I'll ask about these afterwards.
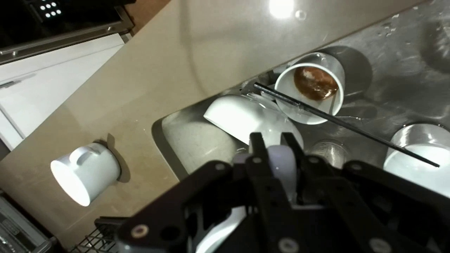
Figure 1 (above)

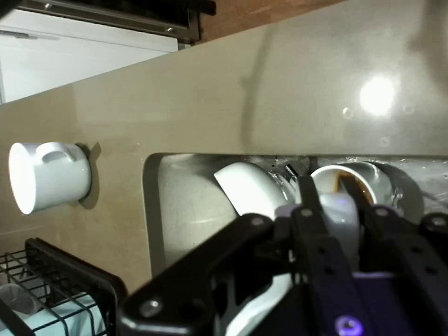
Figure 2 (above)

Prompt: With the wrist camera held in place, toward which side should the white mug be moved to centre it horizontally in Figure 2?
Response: right

